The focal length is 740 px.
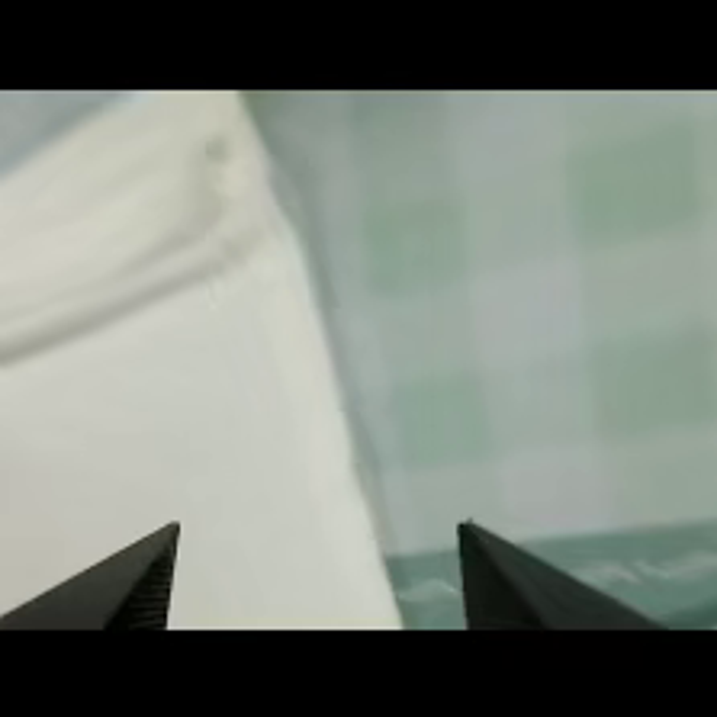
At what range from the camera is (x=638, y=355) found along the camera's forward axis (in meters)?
0.30

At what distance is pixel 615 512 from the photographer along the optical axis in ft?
1.03

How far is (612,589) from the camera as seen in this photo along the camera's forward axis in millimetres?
316

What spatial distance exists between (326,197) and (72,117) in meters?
0.15

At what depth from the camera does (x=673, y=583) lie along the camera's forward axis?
0.31m

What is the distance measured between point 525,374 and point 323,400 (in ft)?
0.31

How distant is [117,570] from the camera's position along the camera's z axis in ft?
0.51

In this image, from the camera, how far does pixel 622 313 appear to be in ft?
0.98

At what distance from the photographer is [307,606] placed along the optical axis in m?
0.37

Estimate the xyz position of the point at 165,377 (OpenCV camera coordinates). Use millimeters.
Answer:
(-101, 10, 381)

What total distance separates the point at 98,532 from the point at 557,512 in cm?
25.5

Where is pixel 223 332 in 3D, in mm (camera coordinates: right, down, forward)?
(-67, -13, 364)

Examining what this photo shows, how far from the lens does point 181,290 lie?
0.37 meters

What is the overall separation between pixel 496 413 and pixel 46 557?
0.28 metres

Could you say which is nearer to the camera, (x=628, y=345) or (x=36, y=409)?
(x=628, y=345)

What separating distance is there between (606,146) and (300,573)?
239 millimetres

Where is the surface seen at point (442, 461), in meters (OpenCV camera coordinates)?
(0.038, 0.047, 0.336)

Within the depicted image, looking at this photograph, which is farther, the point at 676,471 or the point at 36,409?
the point at 36,409

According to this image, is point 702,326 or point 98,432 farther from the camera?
point 98,432

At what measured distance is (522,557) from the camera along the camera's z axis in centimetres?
16.9

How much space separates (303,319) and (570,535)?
0.15 meters
